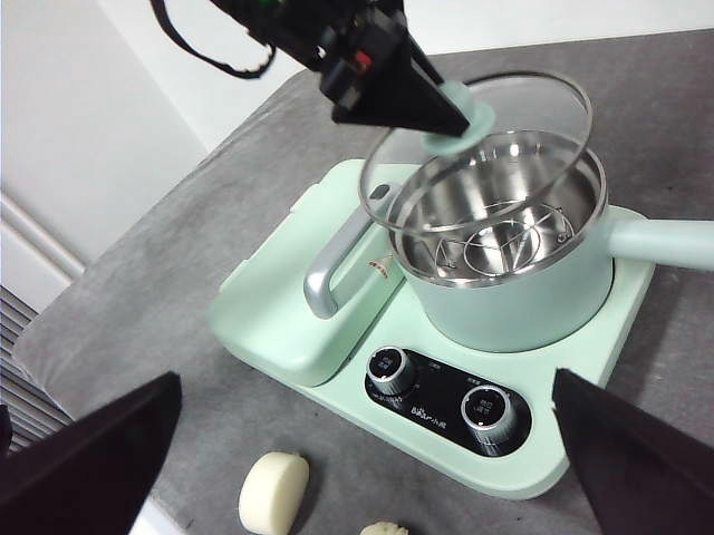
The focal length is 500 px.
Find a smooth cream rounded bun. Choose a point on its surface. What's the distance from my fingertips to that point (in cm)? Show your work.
Where the fingertips would meet: pixel (369, 386), depth ~ 12.3 cm
Smooth cream rounded bun: pixel (276, 482), depth ~ 39.5 cm
Ahead = object depth - fingertip depth = 39.5 - 12.3 = 27.2 cm
Right of the fingertips ~ -7.1 cm
Down from the fingertips ~ 14.0 cm
Straight-line distance = sqrt(ahead**2 + right**2 + down**2) = sqrt(27.2**2 + (-7.1)**2 + 14.0**2) = 31.4 cm
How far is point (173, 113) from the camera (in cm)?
156.6
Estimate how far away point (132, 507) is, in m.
0.103
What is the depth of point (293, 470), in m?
0.409
